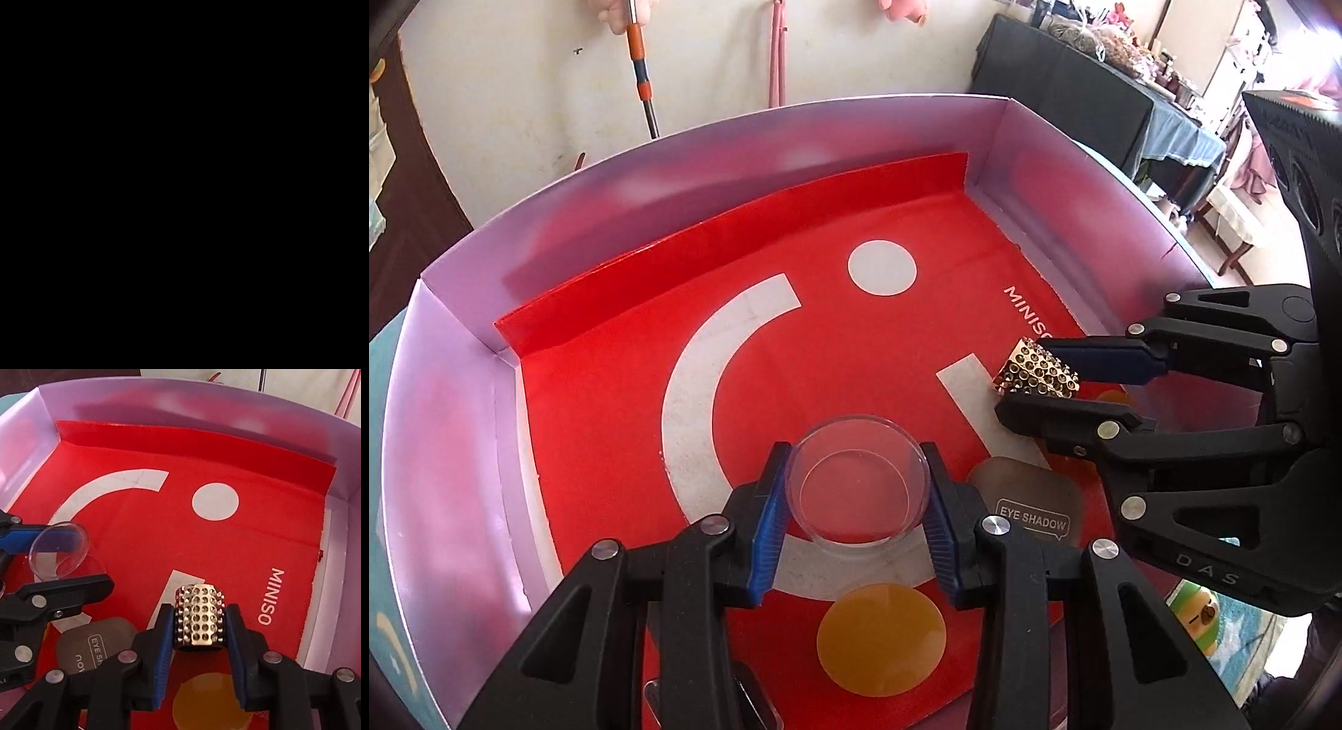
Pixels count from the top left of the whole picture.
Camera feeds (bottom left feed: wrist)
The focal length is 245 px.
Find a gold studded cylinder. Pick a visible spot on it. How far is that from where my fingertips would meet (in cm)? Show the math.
Where the fingertips would meet: pixel (200, 616), depth ~ 12.9 cm
Gold studded cylinder: pixel (200, 616), depth ~ 10.7 cm
Ahead = object depth - fingertip depth = 10.7 - 12.9 = -2.2 cm
Right of the fingertips ~ 0.0 cm
Down from the fingertips ~ -0.7 cm
Distance = sqrt(ahead**2 + right**2 + down**2) = sqrt((-2.2)**2 + 0.0**2 + (-0.7)**2) = 2.3 cm
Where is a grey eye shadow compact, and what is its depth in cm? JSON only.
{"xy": [96, 648], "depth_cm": 10.7}
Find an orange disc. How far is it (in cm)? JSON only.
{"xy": [212, 712], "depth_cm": 9.2}
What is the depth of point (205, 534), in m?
0.155
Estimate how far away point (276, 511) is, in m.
0.158
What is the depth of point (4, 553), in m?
0.140
